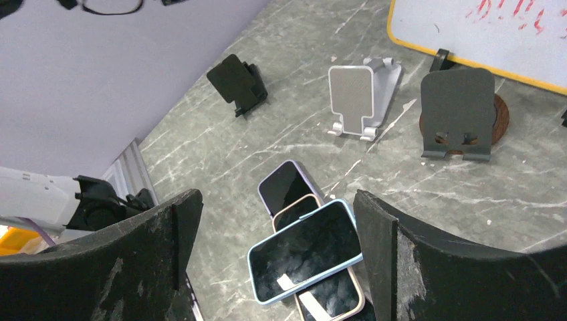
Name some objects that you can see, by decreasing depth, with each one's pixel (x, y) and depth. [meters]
1. black phone stand: [237, 81]; 0.530 m
2. smartphone: [288, 183]; 0.427 m
3. silver phone stand: [361, 95]; 0.379 m
4. smartphone: [323, 242]; 0.333 m
5. brown round disc: [500, 126]; 0.321 m
6. smartphone: [339, 296]; 0.310 m
7. black phone stand: [459, 113]; 0.309 m
8. whiteboard with yellow frame: [525, 41]; 0.302 m

